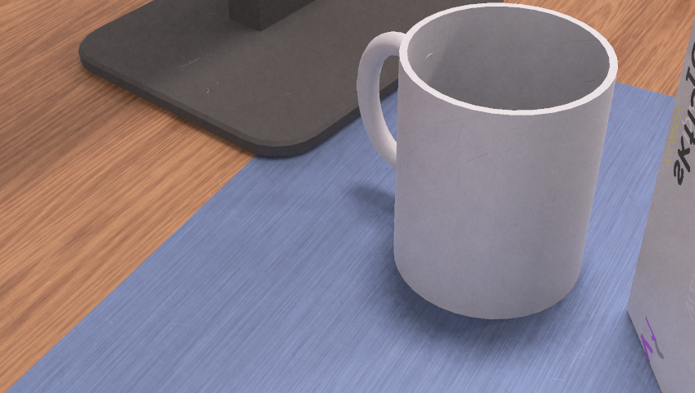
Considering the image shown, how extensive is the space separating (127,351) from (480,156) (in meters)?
0.161

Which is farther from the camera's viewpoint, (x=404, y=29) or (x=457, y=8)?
(x=404, y=29)

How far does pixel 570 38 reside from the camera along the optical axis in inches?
16.16

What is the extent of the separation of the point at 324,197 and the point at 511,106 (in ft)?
0.325

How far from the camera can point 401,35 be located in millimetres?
423

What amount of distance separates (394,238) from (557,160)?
9.7 centimetres

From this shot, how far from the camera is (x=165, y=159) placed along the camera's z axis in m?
0.507

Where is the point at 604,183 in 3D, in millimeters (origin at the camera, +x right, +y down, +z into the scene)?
(124, -6, 488)

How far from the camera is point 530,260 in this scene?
1.310ft

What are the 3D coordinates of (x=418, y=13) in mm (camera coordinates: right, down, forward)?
(42, -109, 601)

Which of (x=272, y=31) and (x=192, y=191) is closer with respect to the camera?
(x=192, y=191)

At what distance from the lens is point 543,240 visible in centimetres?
39.5

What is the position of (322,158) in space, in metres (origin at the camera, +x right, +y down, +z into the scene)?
(-0.012, -0.019, 0.506)

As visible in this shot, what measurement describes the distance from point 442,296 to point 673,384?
97mm

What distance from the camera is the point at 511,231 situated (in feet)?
1.273

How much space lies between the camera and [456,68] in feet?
1.415

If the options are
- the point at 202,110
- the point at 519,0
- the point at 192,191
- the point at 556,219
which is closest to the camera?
the point at 556,219

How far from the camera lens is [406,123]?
0.388 m

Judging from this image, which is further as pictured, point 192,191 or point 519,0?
point 519,0

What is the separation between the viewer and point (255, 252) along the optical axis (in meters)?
0.451

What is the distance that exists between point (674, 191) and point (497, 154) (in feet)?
0.210

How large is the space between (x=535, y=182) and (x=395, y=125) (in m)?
0.163

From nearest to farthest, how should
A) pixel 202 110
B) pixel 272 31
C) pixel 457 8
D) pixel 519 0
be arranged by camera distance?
pixel 457 8, pixel 202 110, pixel 272 31, pixel 519 0
